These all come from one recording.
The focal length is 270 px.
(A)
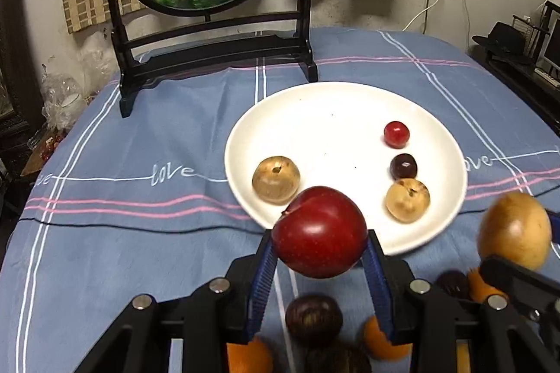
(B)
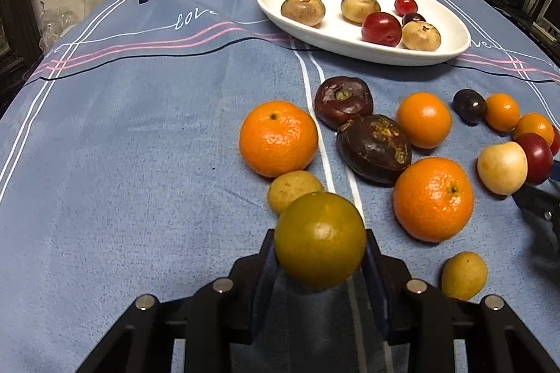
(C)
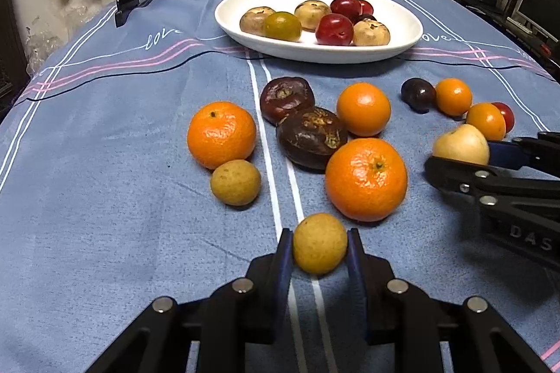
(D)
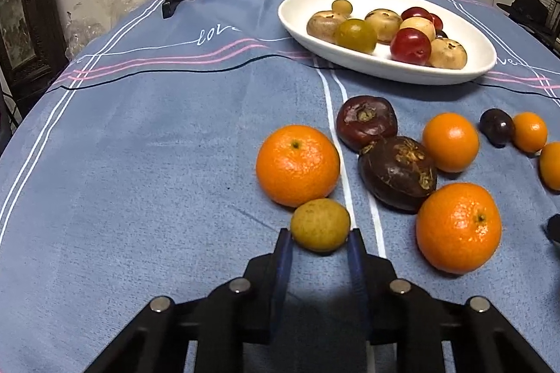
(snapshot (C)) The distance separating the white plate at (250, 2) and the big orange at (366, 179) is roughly 12.9 inches.
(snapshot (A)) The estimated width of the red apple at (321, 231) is 1.4 inches.
